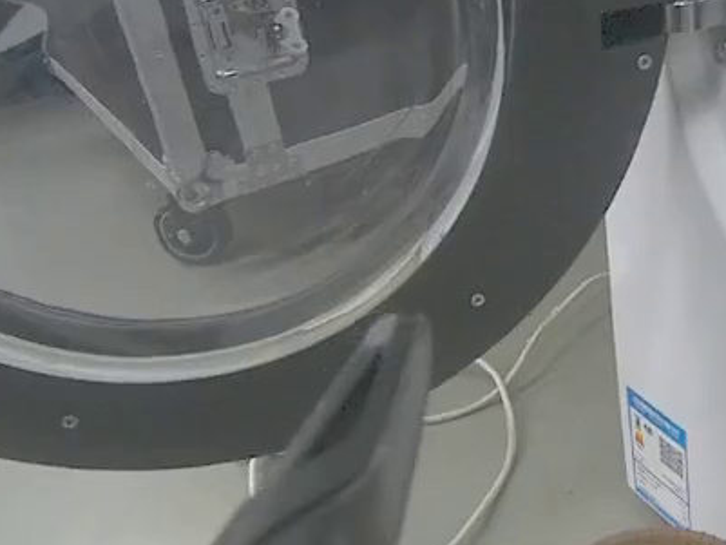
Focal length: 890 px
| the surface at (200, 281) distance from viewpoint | 0.393m |
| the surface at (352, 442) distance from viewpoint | 0.093m |
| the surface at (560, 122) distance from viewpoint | 0.429m |
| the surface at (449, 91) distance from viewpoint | 0.354m |
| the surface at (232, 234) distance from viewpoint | 0.385m |
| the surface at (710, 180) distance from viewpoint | 0.469m |
